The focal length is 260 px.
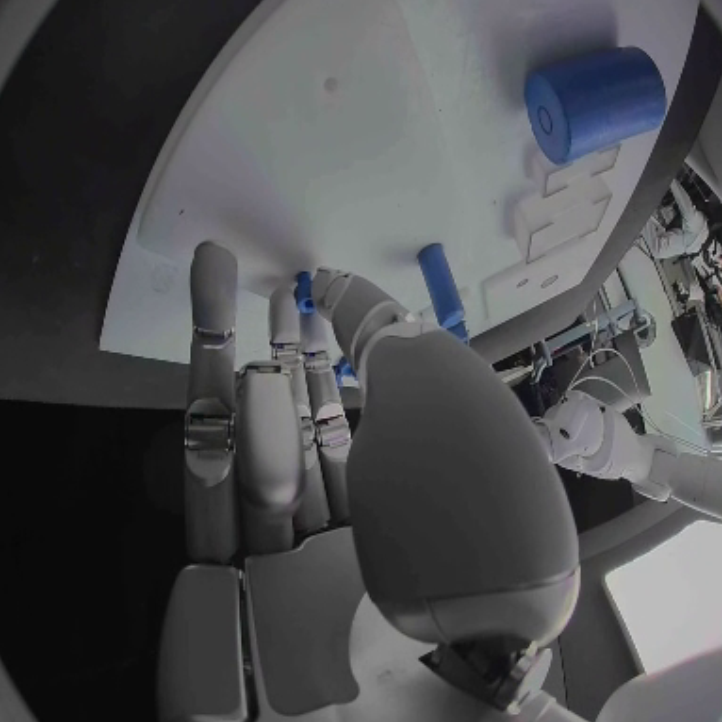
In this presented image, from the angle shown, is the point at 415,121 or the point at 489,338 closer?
the point at 415,121

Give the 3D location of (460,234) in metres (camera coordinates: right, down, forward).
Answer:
(0.058, -0.060, 0.136)

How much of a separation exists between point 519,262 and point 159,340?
0.994ft

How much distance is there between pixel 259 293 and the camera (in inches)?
5.14

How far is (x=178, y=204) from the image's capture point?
7.1cm

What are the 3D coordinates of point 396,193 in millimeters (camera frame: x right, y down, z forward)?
(15, -58, 101)

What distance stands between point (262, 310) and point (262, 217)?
3.20 inches

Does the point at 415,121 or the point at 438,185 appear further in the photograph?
the point at 438,185

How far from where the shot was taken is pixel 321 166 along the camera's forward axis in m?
0.081

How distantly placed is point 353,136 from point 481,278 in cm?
17.9

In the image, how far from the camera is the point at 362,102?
0.211 ft

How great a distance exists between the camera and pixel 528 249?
14.7 centimetres

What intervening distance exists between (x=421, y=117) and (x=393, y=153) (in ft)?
0.050

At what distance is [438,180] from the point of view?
0.099 metres

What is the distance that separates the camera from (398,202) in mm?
106

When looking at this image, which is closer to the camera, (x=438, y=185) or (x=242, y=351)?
(x=438, y=185)

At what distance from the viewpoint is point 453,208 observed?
11.6 centimetres

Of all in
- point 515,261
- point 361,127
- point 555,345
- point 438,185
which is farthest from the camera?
point 555,345

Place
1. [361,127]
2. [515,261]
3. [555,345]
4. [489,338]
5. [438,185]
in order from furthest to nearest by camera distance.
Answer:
[555,345] → [489,338] → [515,261] → [438,185] → [361,127]

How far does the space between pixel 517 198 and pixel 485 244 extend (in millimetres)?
39

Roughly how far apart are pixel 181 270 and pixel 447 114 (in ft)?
0.448

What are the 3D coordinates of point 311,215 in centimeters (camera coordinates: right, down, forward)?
(-2.1, -4.9, 9.9)

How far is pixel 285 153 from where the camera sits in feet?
0.237
